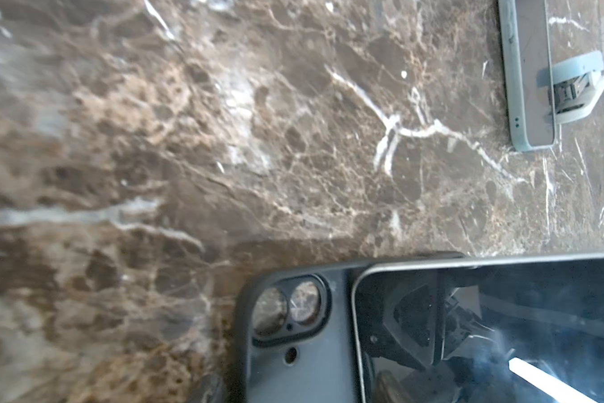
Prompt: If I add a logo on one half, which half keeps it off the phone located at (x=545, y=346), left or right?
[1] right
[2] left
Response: 2

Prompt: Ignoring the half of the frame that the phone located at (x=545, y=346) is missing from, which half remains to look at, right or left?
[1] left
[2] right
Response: 2

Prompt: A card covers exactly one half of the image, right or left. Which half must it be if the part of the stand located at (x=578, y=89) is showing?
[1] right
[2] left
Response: 2

